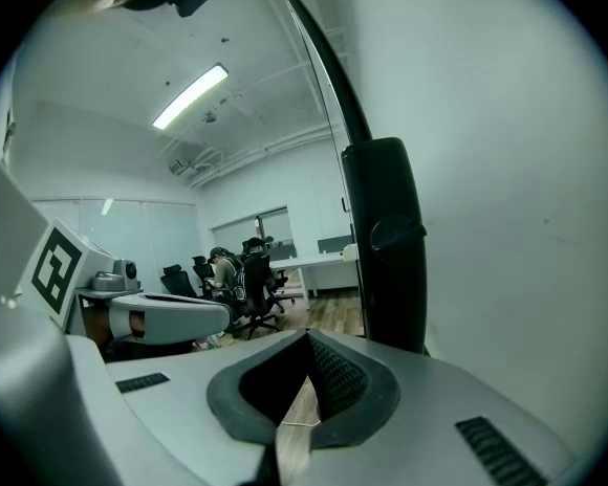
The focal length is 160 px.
Say whether point 292,263 sits closer to the lens than point 313,271 does.
yes
is point 182,286 further away than 600 cm from cam
no
If you measured from the camera, would point 247,176 or point 255,147 be closer?
point 255,147
Report the depth value at point 319,120. Measure in cm. Just the number.
273
How much distance lies between point 247,176 and point 292,263, point to point? Measure in cm. Just the number.
216
Find the distance between point 313,271 and point 264,147. Measure in cm. Just the number.
248
Find the real distance, not the image one, between point 319,120 and point 255,147. Measure in cm. Just the number.
137
What's the z-distance of point 264,147 from the camera? Measure in cm. Just the number.
263
